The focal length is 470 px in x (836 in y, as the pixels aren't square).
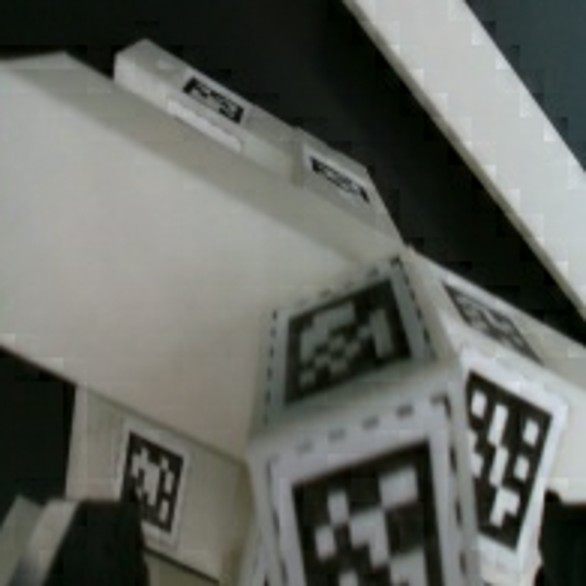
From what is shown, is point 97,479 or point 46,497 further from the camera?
point 46,497

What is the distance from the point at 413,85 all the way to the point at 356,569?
120mm

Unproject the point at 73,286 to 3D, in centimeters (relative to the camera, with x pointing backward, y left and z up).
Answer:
(-9.1, 4.1, 0.1)

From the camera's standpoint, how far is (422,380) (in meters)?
0.063

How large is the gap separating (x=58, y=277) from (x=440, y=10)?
12.4 cm

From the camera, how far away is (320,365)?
0.241 feet

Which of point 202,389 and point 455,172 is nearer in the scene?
point 202,389

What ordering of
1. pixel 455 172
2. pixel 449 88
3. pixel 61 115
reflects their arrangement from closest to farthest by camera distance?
1. pixel 61 115
2. pixel 449 88
3. pixel 455 172

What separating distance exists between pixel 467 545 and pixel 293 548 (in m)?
0.024

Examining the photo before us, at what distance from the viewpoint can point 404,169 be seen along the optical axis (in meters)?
0.193

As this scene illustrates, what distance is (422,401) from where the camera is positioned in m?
0.063

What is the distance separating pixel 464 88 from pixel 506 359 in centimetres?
8.0

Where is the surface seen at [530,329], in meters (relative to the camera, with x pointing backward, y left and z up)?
(-0.116, -0.059, -0.005)

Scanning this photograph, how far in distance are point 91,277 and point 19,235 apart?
0.044 ft

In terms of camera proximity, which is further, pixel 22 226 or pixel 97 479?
pixel 97 479

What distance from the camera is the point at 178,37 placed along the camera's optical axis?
0.600 ft

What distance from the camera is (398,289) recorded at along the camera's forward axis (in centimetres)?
8.1

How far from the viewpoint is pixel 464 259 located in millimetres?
200

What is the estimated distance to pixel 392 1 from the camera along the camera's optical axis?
15.5cm

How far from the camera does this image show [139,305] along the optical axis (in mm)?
92

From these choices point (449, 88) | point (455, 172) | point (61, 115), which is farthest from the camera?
point (455, 172)

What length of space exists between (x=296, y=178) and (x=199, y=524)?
82 millimetres

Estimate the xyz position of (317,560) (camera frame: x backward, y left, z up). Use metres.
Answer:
(-0.067, -0.003, -0.021)
